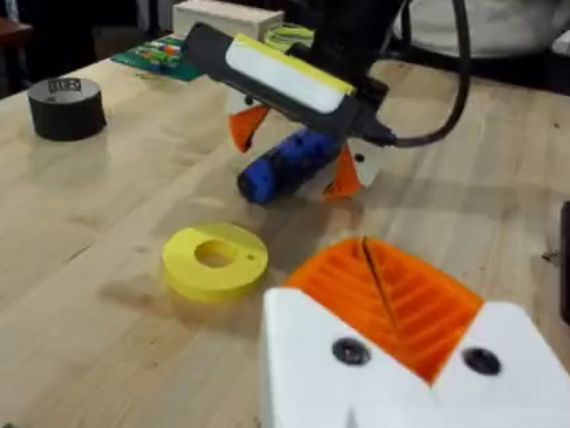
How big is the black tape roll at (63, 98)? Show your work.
Physical size ≈ 7.9 cm
Edges: (32, 114), (100, 103)
Size in the image = √((100 − 32)² + (114 − 103)²) = 69 px
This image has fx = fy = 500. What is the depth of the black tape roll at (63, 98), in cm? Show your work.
Depth = focal length × physical size ÷ size in the image = 500 × 7.9 ÷ 69 = 57.2 cm
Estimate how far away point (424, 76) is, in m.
0.876
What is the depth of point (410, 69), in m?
0.900
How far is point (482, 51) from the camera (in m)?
0.915
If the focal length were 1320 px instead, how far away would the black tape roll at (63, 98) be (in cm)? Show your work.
Depth = focal length × physical size ÷ size in the image = 1320 × 7.9 ÷ 69 = 151.1 cm
